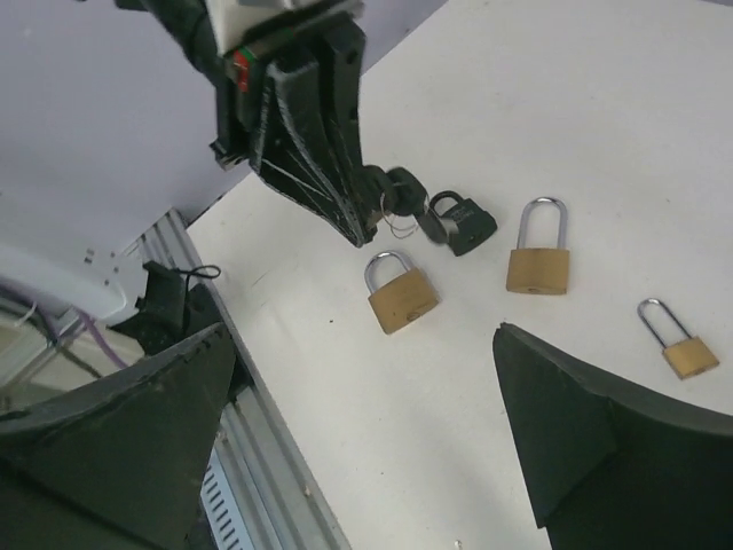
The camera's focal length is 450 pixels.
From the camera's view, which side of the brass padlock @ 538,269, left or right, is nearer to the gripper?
left
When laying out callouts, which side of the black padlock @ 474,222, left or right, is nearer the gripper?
left
